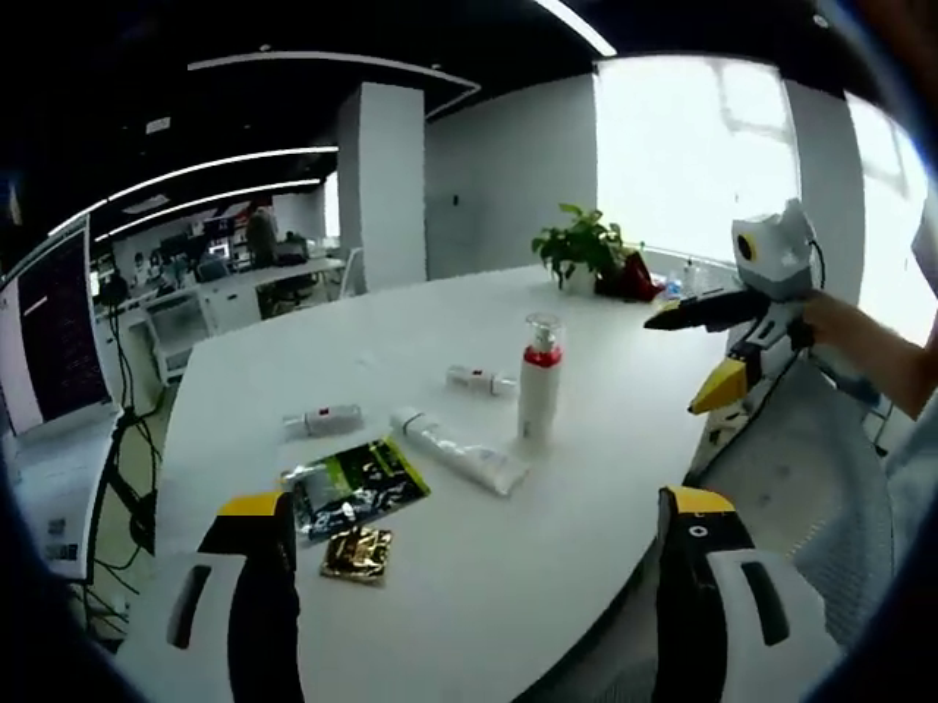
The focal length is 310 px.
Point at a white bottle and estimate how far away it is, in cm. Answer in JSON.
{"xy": [543, 359], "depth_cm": 33.4}
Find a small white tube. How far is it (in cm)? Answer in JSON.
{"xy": [493, 469], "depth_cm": 33.3}
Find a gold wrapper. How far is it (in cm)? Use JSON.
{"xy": [356, 552], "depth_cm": 23.3}
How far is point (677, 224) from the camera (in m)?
1.88
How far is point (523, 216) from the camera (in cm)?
281.0
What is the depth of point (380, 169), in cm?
248.3
